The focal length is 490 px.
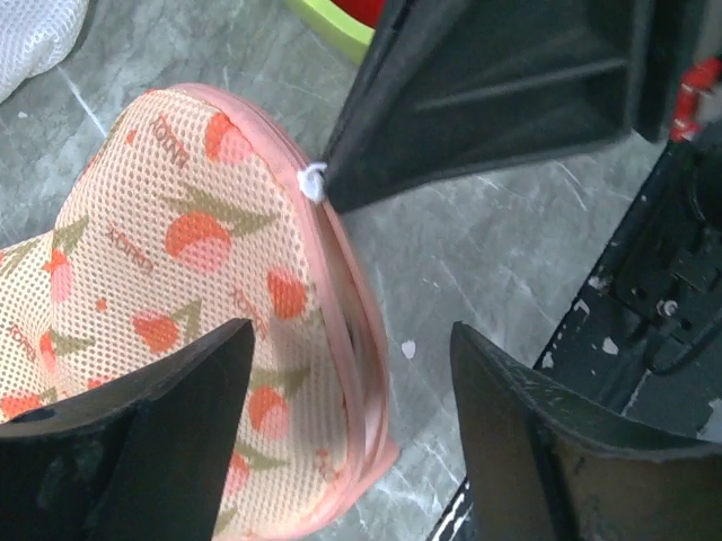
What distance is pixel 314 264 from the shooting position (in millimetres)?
134

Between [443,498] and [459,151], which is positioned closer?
[459,151]

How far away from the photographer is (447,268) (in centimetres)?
30.6

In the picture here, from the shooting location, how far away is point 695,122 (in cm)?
11.2

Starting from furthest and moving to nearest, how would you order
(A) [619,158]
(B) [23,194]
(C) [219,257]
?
(A) [619,158] > (B) [23,194] > (C) [219,257]

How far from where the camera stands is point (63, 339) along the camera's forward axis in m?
0.199

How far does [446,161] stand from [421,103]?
0.020 m

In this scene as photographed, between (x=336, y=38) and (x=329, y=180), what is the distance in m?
0.165

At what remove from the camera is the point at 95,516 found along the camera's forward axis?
0.066m

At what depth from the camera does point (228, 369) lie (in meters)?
0.124

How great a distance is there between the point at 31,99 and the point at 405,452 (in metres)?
0.313

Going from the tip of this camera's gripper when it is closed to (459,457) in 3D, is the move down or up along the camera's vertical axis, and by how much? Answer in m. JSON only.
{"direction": "down", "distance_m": 0.097}

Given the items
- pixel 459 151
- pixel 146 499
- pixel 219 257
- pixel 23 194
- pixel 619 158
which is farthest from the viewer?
pixel 619 158

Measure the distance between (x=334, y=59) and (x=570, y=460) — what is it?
11.76 inches

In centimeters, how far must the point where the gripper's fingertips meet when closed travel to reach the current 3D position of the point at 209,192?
6.2

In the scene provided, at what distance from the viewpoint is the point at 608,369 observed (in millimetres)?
307

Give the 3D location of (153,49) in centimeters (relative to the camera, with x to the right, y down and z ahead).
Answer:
(-12.8, -13.7, 30.3)

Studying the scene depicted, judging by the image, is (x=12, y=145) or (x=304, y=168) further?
(x=12, y=145)

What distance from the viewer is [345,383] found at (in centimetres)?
13.7

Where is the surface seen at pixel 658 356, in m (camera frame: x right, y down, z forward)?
(0.191, 0.055, 0.306)

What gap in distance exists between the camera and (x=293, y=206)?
135 millimetres

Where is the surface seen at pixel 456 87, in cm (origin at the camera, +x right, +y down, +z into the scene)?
(2.3, -4.4, 11.7)

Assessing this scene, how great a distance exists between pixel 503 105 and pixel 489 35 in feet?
0.066

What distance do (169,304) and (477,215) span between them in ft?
0.662

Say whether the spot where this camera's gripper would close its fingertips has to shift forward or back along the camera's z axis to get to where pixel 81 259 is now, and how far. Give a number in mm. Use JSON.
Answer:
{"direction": "forward", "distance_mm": 40}

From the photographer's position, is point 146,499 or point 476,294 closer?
point 146,499

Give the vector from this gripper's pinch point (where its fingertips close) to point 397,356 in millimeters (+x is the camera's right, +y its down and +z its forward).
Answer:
(26, 35, 151)
